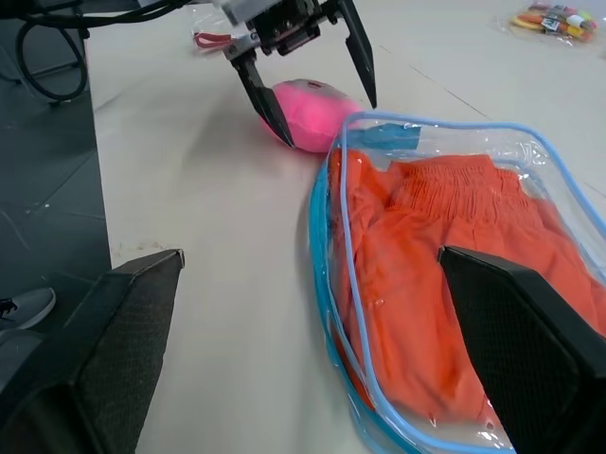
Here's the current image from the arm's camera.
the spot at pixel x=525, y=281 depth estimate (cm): 7
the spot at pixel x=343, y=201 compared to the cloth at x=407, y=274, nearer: cloth at x=407, y=274
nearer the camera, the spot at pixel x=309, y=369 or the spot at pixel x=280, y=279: spot at pixel x=309, y=369
